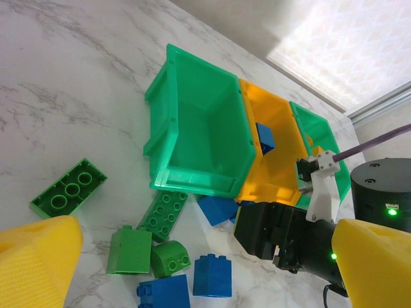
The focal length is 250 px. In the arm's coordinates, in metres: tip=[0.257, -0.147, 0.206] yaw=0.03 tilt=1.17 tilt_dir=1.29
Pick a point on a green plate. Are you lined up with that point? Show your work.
Green plate: pixel (164, 215)
Spot straight below the gripper: (85, 274)
Offset right in the picture ~ 0.064 m
Offset up in the picture ~ 0.065 m
Picture right, in the arm's axes = (cos(yaw), sin(yaw)) = (cos(0.03), sin(0.03)) = (1.000, 0.030)
Picture up, in the arm's axes = (-sin(yaw), cos(yaw)) = (-0.030, 1.000)
Move = offset right * picture right + offset up * picture up = 0.064 * (1.000, 0.030) + 0.065 * (-0.030, 1.000) = (0.062, 0.067) m
New position = tip + move = (0.257, -0.147) + (0.062, 0.067) = (0.319, -0.080) m
Distance to move = sqrt(0.062**2 + 0.067**2) = 0.091 m
Lined up (within 0.02 m)? 0.091 >= 0.02, so no
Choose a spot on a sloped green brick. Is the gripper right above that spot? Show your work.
Sloped green brick: pixel (129, 250)
Spot straight below the gripper: (85, 274)
Offset right in the picture ~ 0.028 m
Offset up in the picture ~ 0.021 m
Picture right, in the arm's axes = (cos(yaw), sin(yaw)) = (cos(0.03), sin(0.03)) = (1.000, 0.030)
Picture up, in the arm's axes = (-sin(yaw), cos(yaw)) = (-0.030, 1.000)
Move = offset right * picture right + offset up * picture up = 0.028 * (1.000, 0.030) + 0.021 * (-0.030, 1.000) = (0.027, 0.022) m
New position = tip + move = (0.257, -0.147) + (0.027, 0.022) = (0.284, -0.125) m
Distance to move = sqrt(0.027**2 + 0.022**2) = 0.035 m
Lined up (within 0.02 m)? 0.035 >= 0.02, so no
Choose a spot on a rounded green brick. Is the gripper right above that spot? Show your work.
Rounded green brick: pixel (170, 258)
Spot straight below the gripper: (85, 274)
Offset right in the picture ~ 0.073 m
Offset up in the picture ~ 0.019 m
Picture right, in the arm's axes = (cos(yaw), sin(yaw)) = (cos(0.03), sin(0.03)) = (1.000, 0.030)
Picture up, in the arm's axes = (-sin(yaw), cos(yaw)) = (-0.030, 1.000)
Move = offset right * picture right + offset up * picture up = 0.073 * (1.000, 0.030) + 0.019 * (-0.030, 1.000) = (0.072, 0.021) m
New position = tip + move = (0.257, -0.147) + (0.072, 0.021) = (0.329, -0.126) m
Distance to move = sqrt(0.072**2 + 0.021**2) = 0.075 m
Lined up (within 0.02 m)? 0.075 >= 0.02, so no
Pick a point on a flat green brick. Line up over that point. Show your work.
Flat green brick: pixel (69, 187)
Spot straight below the gripper: (85, 274)
Offset right in the picture ~ -0.037 m
Offset up in the picture ~ 0.072 m
Picture right, in the arm's axes = (cos(yaw), sin(yaw)) = (cos(0.03), sin(0.03)) = (1.000, 0.030)
Picture up, in the arm's axes = (-sin(yaw), cos(yaw)) = (-0.030, 1.000)
Move = offset right * picture right + offset up * picture up = -0.037 * (1.000, 0.030) + 0.072 * (-0.030, 1.000) = (-0.039, 0.071) m
New position = tip + move = (0.257, -0.147) + (-0.039, 0.071) = (0.218, -0.076) m
Distance to move = sqrt((-0.039)**2 + 0.071**2) = 0.081 m
Already lined up (within 0.02 m)? 0.081 >= 0.02, so no
